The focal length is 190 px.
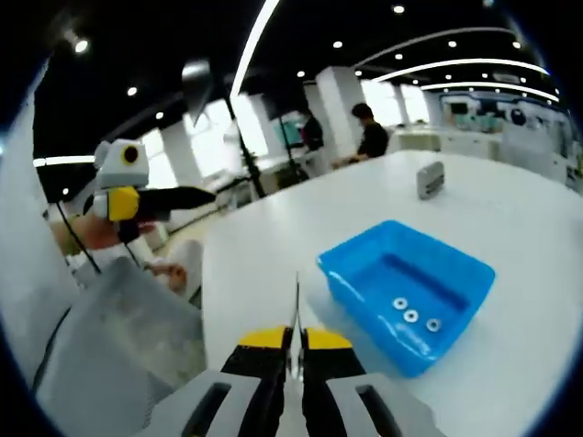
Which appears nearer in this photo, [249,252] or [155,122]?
[249,252]

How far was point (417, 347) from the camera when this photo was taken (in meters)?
0.119

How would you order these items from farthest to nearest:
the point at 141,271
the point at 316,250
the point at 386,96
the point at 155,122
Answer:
the point at 386,96, the point at 155,122, the point at 316,250, the point at 141,271

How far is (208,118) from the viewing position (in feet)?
11.532

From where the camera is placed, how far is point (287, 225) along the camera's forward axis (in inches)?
18.26

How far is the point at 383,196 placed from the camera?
0.461 metres

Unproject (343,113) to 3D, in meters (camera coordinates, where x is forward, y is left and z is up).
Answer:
(3.435, -1.041, 2.146)

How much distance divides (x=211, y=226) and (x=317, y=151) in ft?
6.247

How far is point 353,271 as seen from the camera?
237mm

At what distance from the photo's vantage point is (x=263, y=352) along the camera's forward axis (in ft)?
0.221

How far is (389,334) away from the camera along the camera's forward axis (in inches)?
4.44

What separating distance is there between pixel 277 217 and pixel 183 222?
4.200 m

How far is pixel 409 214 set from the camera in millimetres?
342

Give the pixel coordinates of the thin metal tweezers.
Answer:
(297, 305)

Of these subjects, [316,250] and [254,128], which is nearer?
[316,250]

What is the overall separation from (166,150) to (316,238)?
4.334 meters

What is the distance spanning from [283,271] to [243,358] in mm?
243

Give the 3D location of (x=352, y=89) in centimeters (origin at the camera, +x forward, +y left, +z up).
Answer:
(329.5, -124.5, 273.6)
